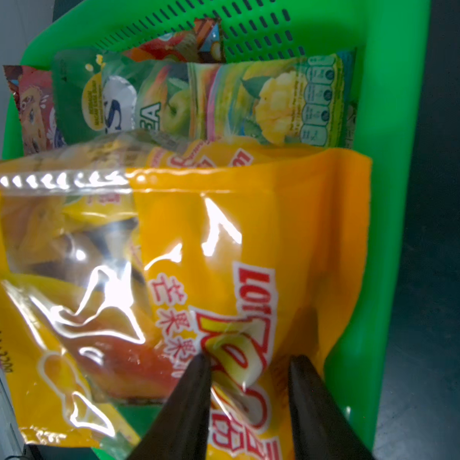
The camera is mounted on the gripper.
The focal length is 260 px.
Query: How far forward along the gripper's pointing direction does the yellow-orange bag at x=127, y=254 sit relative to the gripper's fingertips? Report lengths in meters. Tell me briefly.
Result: 0.012 metres forward.
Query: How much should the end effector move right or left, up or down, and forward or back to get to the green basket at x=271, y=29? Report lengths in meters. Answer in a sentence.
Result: It's 0.014 metres to the right, 0.118 metres up and 0.128 metres forward.
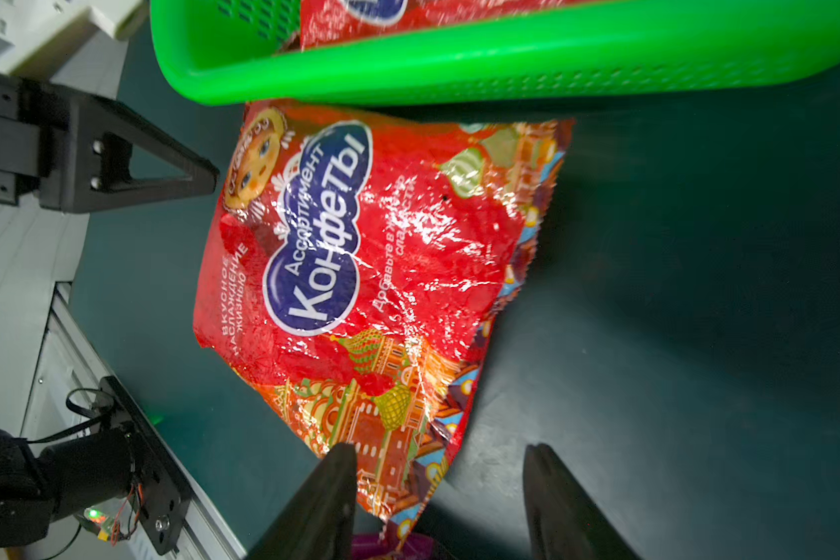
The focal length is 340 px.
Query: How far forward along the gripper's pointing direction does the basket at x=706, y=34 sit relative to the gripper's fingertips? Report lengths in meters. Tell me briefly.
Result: 0.050 metres forward.
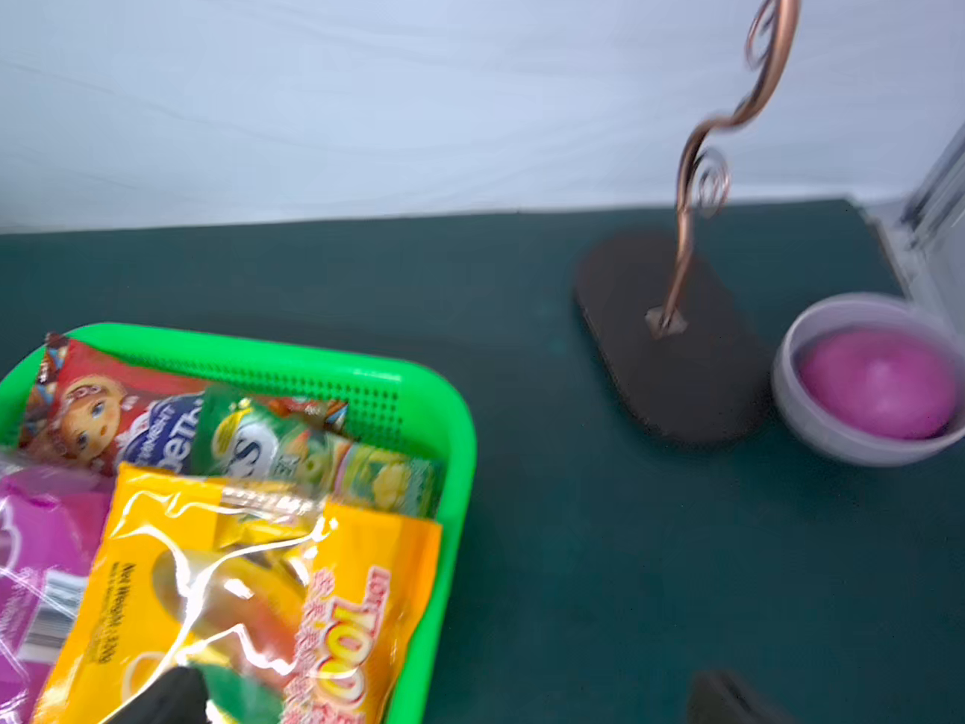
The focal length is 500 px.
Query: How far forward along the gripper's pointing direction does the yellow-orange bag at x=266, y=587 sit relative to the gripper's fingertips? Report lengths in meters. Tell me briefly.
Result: 0.128 metres forward.
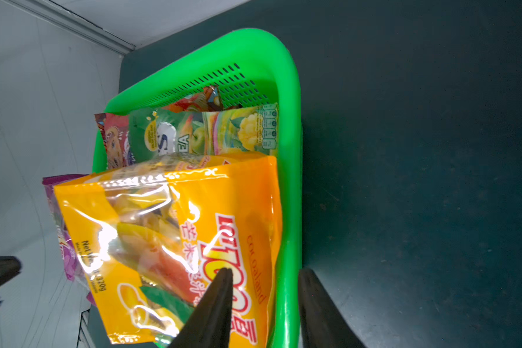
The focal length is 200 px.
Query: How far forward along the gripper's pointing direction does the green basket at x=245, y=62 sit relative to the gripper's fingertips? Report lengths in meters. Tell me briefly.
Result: 0.137 metres forward.
